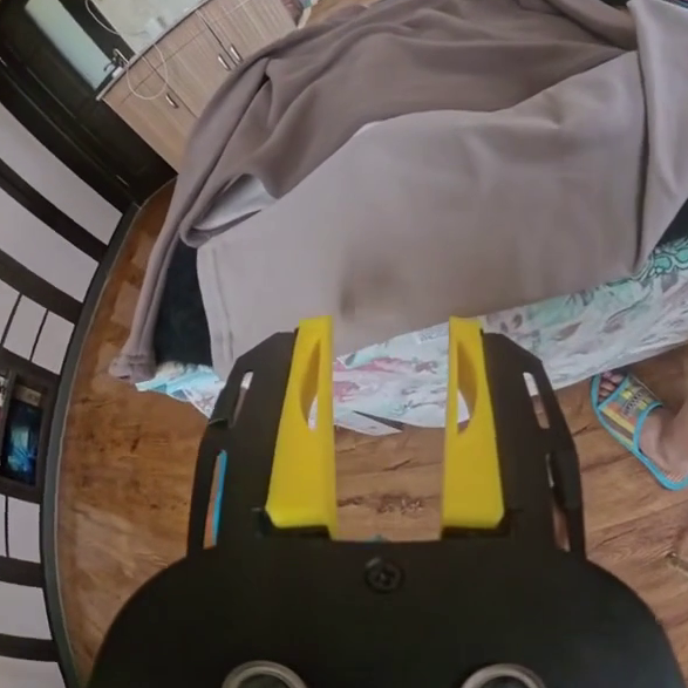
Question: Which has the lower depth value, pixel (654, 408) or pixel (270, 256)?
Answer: pixel (270, 256)

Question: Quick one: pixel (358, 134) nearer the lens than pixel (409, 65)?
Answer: yes

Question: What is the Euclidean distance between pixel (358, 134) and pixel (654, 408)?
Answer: 0.642 m

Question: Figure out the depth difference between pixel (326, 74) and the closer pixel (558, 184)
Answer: 0.185 m

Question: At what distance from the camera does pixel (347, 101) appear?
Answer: 0.236 m

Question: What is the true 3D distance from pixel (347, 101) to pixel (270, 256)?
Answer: 0.157 m

